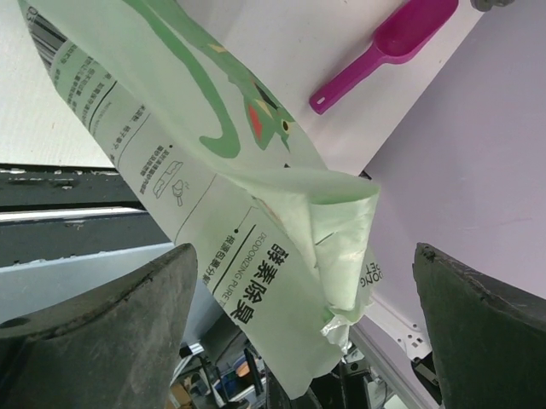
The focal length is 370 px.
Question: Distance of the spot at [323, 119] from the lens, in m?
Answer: 0.55

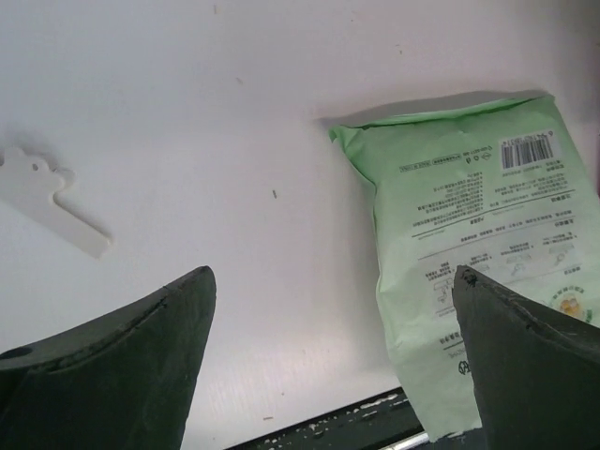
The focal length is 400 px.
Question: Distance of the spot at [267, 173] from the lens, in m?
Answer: 0.37

